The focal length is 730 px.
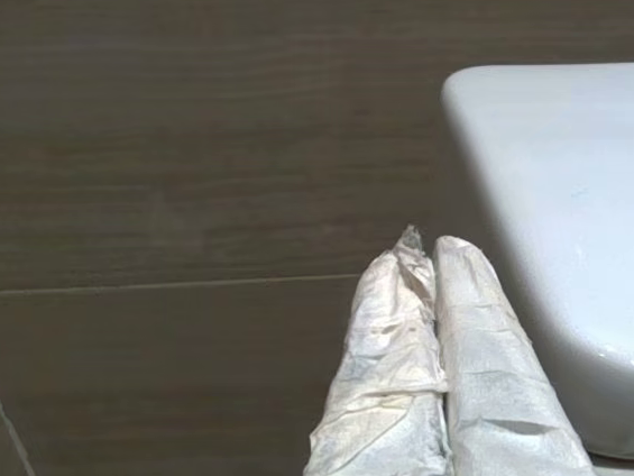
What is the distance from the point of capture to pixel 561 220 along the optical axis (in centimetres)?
22.2

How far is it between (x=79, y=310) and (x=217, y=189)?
0.440 feet

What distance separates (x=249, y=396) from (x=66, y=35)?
0.923ft

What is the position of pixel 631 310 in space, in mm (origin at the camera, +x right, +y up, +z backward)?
(81, -19, -184)

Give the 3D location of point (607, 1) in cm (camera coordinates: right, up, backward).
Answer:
(16.5, 13.3, -42.1)

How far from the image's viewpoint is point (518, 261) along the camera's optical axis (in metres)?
0.212

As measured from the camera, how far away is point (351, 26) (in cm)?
42.4

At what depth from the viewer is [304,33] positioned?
16.72 inches

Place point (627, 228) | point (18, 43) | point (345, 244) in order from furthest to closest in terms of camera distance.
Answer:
point (345, 244) > point (18, 43) > point (627, 228)

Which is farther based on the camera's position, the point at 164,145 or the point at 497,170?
the point at 164,145

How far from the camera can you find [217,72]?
43.5 centimetres

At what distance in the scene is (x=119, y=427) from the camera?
1.833 ft

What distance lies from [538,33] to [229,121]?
18.7 cm

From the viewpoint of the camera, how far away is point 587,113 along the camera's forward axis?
11.21 inches

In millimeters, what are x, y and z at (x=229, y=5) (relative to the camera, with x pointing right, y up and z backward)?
(-47, 124, -414)

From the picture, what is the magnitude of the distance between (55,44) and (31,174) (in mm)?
84

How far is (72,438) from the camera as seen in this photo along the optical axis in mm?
563

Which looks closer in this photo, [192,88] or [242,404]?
[192,88]

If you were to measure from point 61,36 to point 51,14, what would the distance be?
0.012 meters

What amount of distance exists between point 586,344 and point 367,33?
0.289 metres

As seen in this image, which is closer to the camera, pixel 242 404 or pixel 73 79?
pixel 73 79

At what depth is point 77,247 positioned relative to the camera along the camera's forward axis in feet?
1.601

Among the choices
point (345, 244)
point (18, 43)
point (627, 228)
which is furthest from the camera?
point (345, 244)
